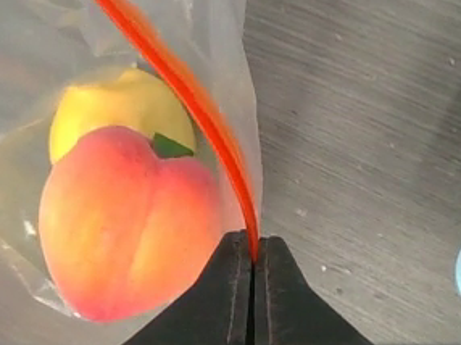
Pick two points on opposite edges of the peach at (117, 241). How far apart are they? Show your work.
Physical span ≈ 7.0 cm
Edges: (83, 316), (157, 157)
Span in the image = √((157 − 83)² + (316 − 157)²) = 175 px
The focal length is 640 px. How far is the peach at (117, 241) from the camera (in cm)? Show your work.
Depth = focal length × physical span ÷ span in the image = 640 × 7.0 ÷ 175 = 25.6 cm
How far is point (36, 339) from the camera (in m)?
0.424
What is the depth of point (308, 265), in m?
0.358
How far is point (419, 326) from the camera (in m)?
0.341
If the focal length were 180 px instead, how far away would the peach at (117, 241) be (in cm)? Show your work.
Depth = focal length × physical span ÷ span in the image = 180 × 7.0 ÷ 175 = 7.2 cm
